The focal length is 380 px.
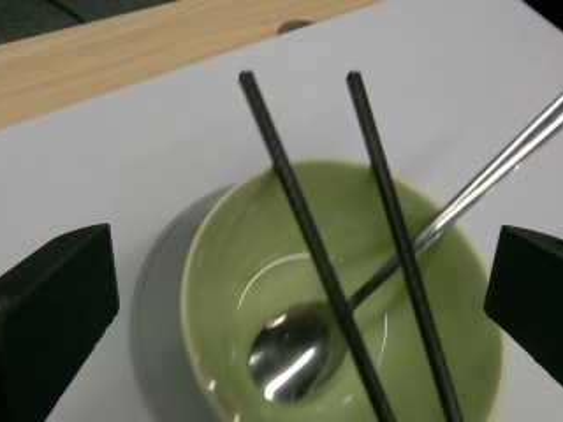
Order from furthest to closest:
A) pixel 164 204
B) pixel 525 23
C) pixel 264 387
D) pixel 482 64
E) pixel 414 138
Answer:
pixel 525 23, pixel 482 64, pixel 414 138, pixel 164 204, pixel 264 387

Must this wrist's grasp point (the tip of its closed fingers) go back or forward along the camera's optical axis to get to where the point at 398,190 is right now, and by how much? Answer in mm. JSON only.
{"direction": "forward", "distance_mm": 58}

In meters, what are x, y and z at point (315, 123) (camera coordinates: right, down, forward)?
(0.024, -0.061, 0.267)

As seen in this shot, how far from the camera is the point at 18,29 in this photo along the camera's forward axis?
1112 millimetres

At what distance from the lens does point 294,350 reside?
0.531ft

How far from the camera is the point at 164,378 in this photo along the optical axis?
6.76 inches

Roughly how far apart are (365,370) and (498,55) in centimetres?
32.1

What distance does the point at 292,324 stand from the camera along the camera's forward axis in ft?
0.552

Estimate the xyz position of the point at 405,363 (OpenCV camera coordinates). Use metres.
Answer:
(0.057, 0.070, 0.178)

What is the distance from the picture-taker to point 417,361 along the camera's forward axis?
6.84 inches

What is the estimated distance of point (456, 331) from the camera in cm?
16.5

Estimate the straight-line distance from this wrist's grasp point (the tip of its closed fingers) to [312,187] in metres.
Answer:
0.063

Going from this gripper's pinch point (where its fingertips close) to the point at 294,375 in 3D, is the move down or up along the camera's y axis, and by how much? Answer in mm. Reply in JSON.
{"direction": "down", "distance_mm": 62}

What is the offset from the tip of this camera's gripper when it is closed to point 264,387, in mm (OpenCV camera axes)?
(-13, 66, 43)

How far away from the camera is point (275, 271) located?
0.633ft

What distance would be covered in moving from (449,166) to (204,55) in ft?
0.673

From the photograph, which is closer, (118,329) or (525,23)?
(118,329)

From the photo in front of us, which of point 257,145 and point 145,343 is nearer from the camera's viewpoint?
point 145,343

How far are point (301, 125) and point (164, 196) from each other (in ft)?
0.347

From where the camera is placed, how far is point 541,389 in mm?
213

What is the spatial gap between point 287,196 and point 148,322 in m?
0.092

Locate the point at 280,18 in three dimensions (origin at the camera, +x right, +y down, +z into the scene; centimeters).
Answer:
(-0.1, -17.3, 34.1)

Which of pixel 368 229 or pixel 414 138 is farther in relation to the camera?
pixel 414 138

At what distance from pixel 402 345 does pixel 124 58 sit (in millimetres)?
273

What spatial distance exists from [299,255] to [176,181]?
87 millimetres

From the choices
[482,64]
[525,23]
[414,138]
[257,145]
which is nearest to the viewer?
[257,145]

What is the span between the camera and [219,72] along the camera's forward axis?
271mm
